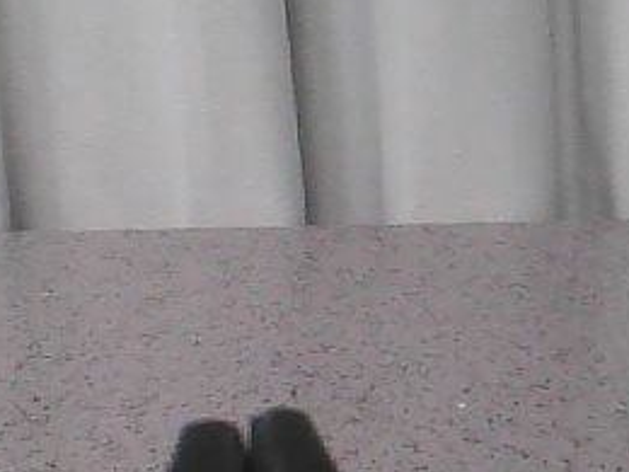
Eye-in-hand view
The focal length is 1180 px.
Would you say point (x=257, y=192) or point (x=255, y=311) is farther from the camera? point (x=257, y=192)
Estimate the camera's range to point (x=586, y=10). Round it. ~63 cm
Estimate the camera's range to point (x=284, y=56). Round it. ~62 cm
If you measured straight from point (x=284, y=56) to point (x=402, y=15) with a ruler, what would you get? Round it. ~7 cm
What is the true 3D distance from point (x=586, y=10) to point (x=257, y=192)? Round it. ~20 cm
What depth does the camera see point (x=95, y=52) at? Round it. ~64 cm
